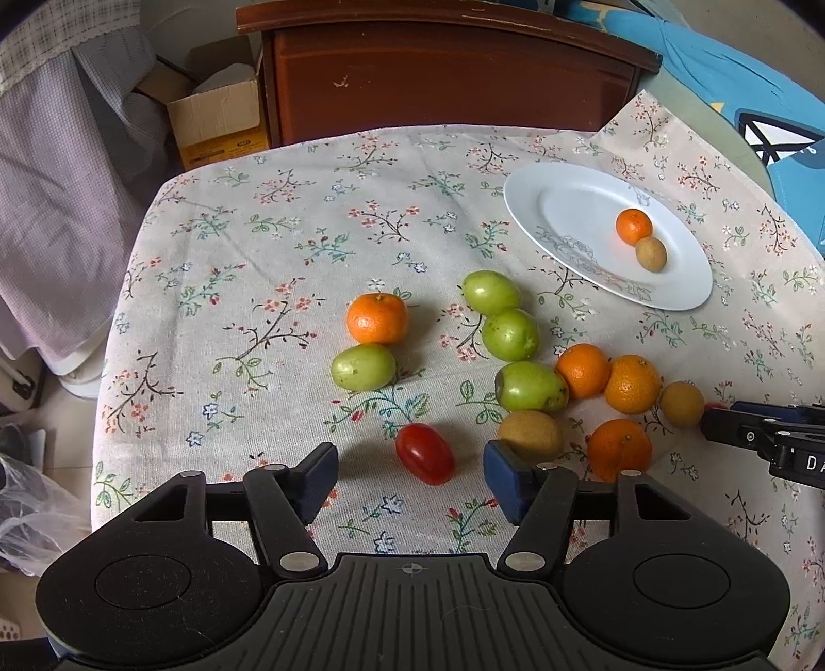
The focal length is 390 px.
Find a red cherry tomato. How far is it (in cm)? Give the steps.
Position in the image: (422, 450)
Edges: (402, 428), (449, 479)
Size in pixels = sqrt((449 - 402)**2 + (479 - 428)**2) = 69 px
Real size ~ 3.0 cm
Depth = focal length * real size / size in pixels = 390 * 3.0 / 69 = 17.0 cm
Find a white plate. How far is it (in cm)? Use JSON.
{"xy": [568, 206], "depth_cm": 31.1}
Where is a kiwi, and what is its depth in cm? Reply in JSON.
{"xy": [531, 434], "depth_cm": 16.1}
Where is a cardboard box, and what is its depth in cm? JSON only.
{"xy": [219, 124], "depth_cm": 38.8}
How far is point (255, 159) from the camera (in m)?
0.324
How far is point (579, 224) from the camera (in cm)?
29.6
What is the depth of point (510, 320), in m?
0.194
